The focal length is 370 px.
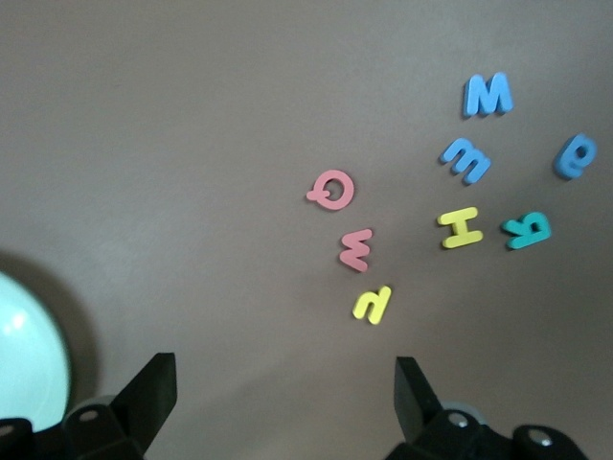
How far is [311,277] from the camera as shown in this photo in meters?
0.318

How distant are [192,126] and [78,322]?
19.4 centimetres

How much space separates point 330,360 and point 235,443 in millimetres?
113

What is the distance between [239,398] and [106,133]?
0.252 meters

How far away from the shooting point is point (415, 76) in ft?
1.012

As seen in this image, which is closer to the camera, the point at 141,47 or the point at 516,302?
the point at 141,47

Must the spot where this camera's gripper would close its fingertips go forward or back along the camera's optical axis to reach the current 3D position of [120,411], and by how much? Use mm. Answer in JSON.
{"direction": "back", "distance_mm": 51}

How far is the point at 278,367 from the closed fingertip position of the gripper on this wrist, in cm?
16.8

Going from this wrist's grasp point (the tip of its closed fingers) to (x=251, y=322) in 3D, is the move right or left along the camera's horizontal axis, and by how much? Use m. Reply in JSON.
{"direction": "left", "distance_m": 0.040}

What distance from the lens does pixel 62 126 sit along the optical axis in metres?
0.304

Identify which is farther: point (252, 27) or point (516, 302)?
point (516, 302)

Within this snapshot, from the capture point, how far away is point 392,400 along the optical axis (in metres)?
0.328

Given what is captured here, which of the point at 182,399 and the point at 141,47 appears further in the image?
the point at 182,399

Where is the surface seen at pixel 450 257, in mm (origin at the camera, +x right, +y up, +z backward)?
(122, -20, -320)

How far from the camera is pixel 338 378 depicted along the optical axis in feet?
1.067

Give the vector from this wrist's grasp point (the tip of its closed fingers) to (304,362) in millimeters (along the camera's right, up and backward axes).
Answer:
(6, -50, -159)

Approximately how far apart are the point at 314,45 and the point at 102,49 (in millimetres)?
174

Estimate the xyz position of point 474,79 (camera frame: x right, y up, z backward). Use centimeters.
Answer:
(13.7, 12.8, -30.5)

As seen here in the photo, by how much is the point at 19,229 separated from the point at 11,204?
0.071ft

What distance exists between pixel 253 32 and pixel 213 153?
105 mm

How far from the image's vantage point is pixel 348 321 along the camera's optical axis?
0.322 metres

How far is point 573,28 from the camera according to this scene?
309mm

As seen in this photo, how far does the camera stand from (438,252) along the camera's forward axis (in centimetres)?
32.0

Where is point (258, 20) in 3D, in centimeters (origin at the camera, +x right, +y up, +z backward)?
(-4.2, 17.5, -30.2)

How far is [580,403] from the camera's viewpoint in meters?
0.333
